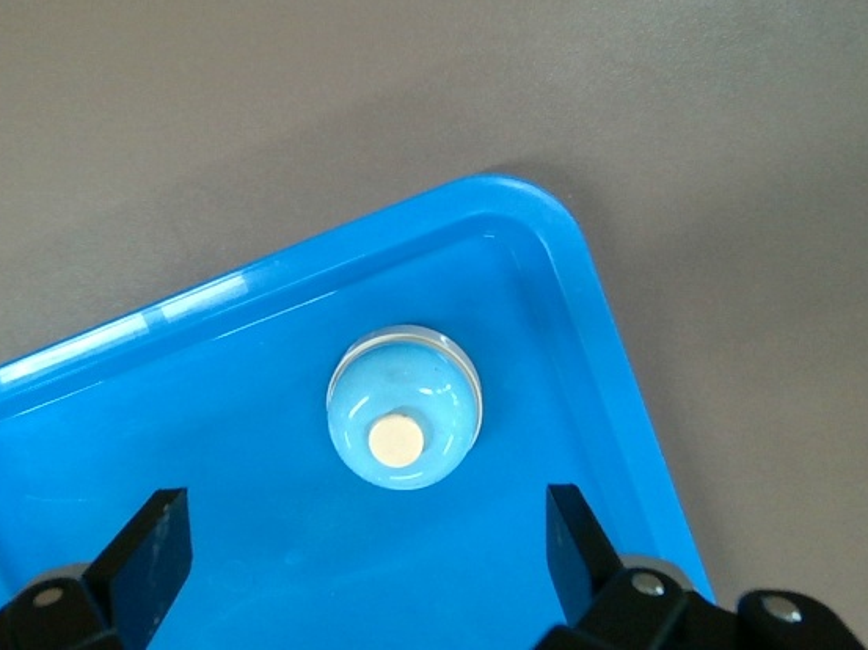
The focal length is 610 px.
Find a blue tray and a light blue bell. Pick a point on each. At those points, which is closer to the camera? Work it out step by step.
Blue tray: at (90, 416), depth ≈ 27.4 cm
Light blue bell: at (404, 407), depth ≈ 22.1 cm
Comparison: 22.1 < 27.4
Closer to the camera: light blue bell
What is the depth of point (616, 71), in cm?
23.4
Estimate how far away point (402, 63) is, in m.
0.240
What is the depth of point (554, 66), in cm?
23.6
